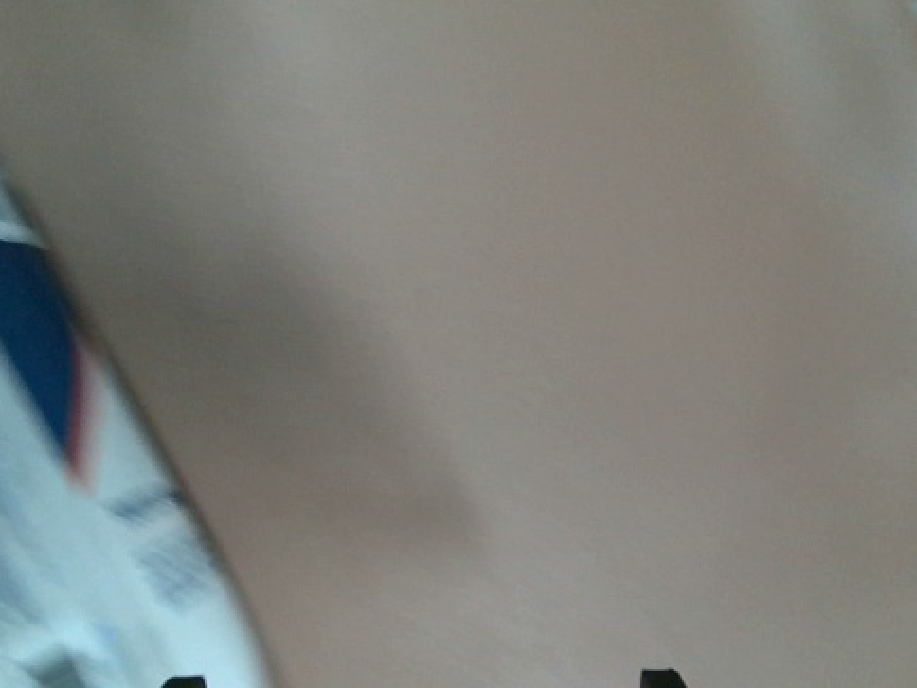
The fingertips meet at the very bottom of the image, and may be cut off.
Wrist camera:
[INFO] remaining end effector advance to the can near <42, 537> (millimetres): 54
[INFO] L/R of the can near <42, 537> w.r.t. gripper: left
